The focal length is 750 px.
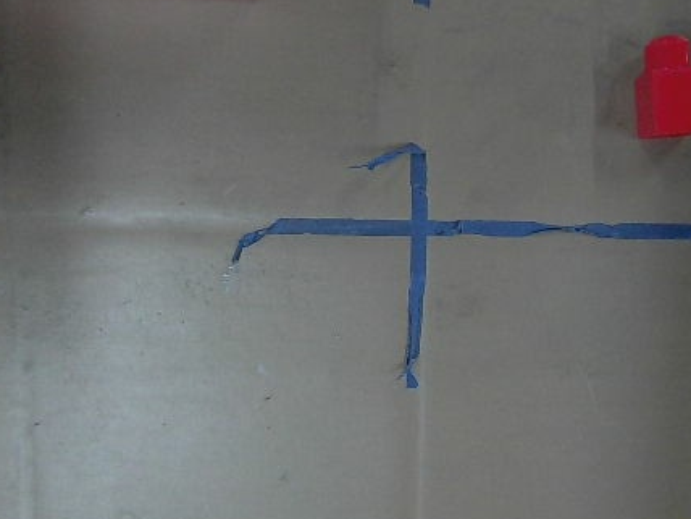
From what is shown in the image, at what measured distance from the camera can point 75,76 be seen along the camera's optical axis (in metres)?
0.474

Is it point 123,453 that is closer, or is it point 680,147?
point 680,147

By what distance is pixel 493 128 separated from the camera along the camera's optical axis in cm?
46.4

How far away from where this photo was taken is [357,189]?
471 millimetres

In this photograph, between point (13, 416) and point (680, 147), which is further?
point (13, 416)

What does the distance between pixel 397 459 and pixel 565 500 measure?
114 millimetres

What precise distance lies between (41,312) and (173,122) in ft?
0.481

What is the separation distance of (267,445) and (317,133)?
0.660ft

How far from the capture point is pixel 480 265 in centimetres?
47.0

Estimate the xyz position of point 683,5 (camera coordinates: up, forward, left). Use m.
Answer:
(0.156, 0.453, -0.208)

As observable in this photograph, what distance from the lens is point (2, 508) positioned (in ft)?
1.632

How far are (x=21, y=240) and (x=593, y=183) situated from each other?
0.359 meters

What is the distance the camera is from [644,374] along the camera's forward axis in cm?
47.0

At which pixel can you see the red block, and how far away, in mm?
[670, 88], 426 mm

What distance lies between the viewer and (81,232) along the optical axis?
1.578 feet

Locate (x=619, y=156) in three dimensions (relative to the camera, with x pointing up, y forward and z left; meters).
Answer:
(0.065, 0.462, -0.171)

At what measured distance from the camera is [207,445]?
0.487m
